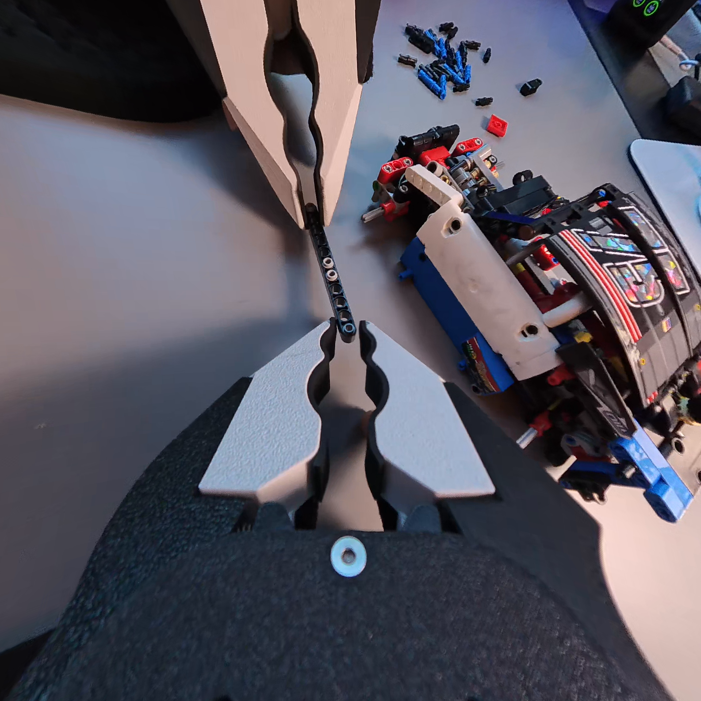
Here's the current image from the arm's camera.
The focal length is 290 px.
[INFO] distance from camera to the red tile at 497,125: 25.5cm
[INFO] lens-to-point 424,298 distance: 18.4cm
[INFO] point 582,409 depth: 15.4cm
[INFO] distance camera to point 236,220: 17.0cm
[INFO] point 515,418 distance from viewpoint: 17.7cm
